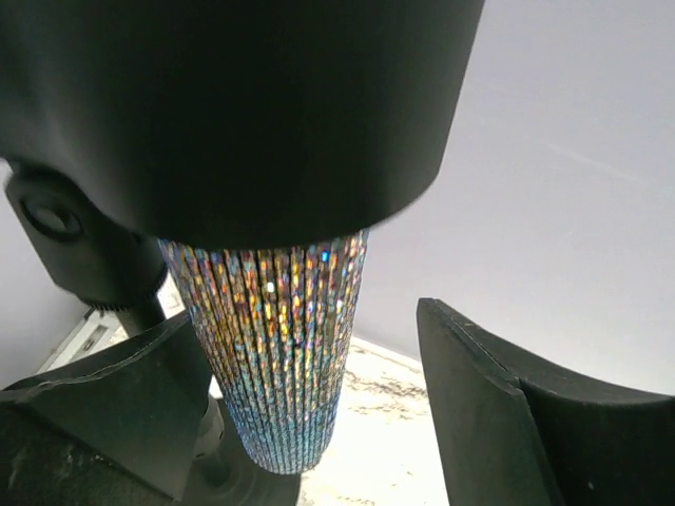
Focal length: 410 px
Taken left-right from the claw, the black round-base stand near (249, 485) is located 5.5 centimetres to the left.
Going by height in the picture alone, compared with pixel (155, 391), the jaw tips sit higher.
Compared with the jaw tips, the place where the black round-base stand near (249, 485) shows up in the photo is lower.
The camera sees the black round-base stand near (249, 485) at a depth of 27.8 centimetres.
